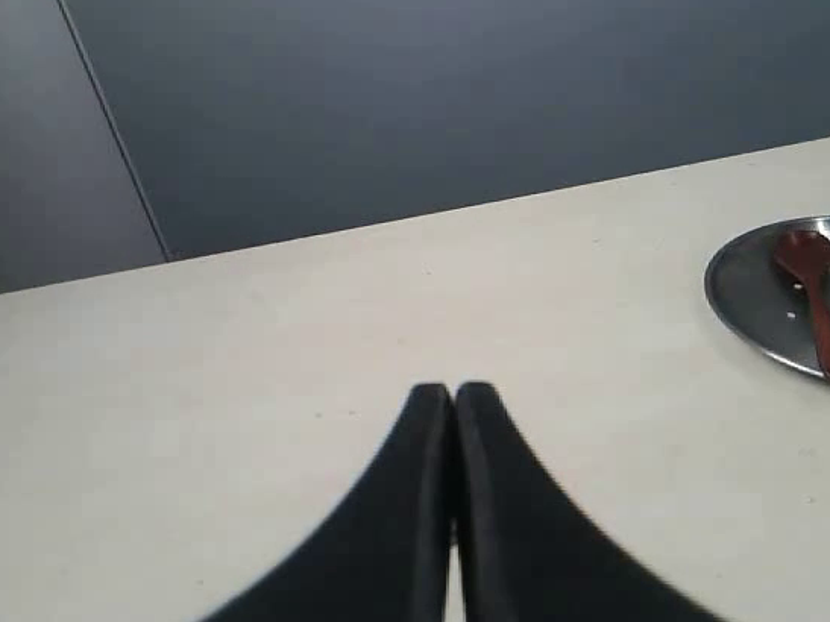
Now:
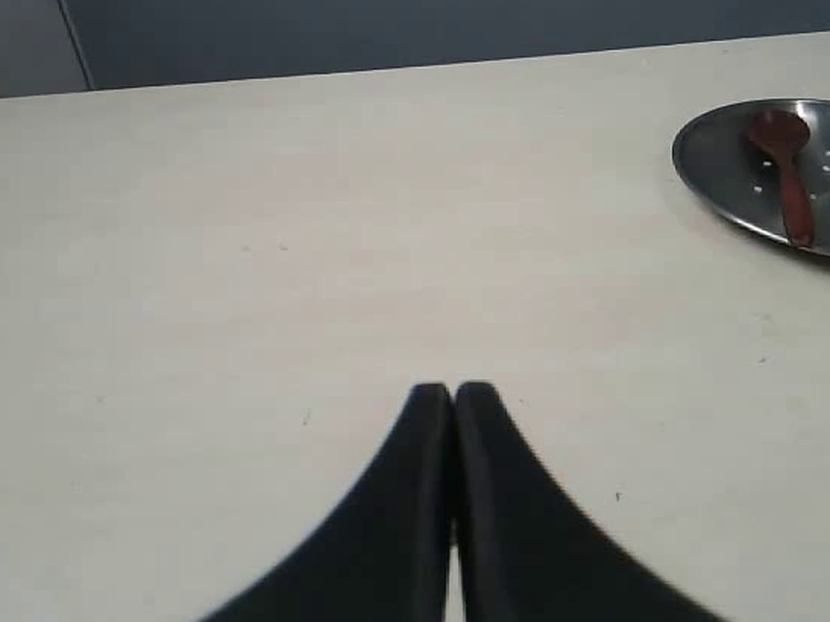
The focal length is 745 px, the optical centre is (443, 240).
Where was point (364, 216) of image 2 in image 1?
[424, 371]
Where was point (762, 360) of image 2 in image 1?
[809, 500]
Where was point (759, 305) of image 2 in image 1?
[802, 441]
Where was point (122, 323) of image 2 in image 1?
[218, 501]
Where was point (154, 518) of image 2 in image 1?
out of view
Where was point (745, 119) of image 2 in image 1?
[772, 241]
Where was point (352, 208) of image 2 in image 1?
[412, 364]
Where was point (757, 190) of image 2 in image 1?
[791, 316]
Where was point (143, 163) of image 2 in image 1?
[222, 333]
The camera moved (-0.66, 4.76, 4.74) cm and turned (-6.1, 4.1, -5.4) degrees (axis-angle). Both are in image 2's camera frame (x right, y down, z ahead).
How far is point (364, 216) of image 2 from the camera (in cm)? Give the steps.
In image 1: (424, 371)
Lens distortion: small
Corrected for the turn = (424, 371) rotated by (6.1, -4.1, 5.4) degrees = (363, 286)
Parallax in y = 286 - 216 = 70 px
Pixels from centre = 286 - 240 = 46 px
Depth = (focal length * move down - pixels from centre * move ahead) / parallax = (745 * 4.76 - 46 * 4.74) / 70 = (3546.2 - 218.04) / 70 = 3328.16 / 70 = 47.5 cm
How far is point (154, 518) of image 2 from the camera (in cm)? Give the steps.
In image 1: out of view, so can't triangulate
Depth by eye: about 29.9 cm
